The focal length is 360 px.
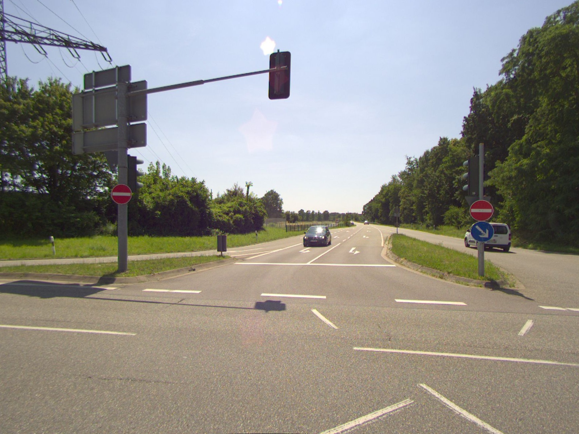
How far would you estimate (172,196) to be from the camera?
98.3 ft

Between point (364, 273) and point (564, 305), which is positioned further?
point (364, 273)

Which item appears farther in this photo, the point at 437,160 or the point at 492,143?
the point at 437,160

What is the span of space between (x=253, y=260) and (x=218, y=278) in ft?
16.1

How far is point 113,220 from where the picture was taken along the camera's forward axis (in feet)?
88.5

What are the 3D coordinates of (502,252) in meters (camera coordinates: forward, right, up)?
(20.40, 11.76, -1.91)

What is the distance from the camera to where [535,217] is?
98.4 feet

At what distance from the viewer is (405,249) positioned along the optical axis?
1808 centimetres

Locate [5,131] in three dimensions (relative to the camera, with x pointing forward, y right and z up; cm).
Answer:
(2300, -1911, 556)

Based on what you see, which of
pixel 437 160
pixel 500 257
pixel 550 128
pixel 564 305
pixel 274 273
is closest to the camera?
pixel 564 305

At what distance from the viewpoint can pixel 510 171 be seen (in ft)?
99.0

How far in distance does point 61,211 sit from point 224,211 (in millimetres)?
15131

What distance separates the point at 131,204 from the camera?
28148 mm

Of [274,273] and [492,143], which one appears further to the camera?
[492,143]

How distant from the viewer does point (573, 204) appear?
1048 inches

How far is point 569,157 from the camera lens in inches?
1062

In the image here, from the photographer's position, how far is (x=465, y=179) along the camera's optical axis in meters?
11.3

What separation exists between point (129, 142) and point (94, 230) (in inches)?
694

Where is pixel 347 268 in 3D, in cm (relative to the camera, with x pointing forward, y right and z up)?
(1241, 198, -173)

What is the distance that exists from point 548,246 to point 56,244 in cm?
3206

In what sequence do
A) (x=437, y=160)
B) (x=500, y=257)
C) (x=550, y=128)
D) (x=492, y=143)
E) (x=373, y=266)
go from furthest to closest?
(x=437, y=160), (x=492, y=143), (x=550, y=128), (x=500, y=257), (x=373, y=266)

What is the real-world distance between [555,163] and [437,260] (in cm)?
2203

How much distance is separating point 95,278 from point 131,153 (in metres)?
3.83
